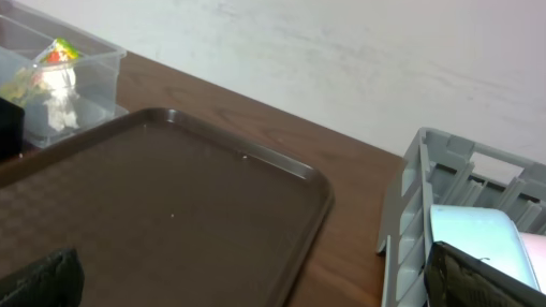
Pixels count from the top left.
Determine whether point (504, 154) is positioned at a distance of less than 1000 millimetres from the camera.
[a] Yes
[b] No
[a] Yes
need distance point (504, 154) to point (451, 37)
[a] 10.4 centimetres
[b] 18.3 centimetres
[b] 18.3 centimetres
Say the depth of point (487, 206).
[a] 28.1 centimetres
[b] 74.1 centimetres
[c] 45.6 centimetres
[c] 45.6 centimetres
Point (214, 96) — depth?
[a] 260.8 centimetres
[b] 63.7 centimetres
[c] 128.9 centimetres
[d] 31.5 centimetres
[b] 63.7 centimetres
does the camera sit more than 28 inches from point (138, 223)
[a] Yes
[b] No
[b] No
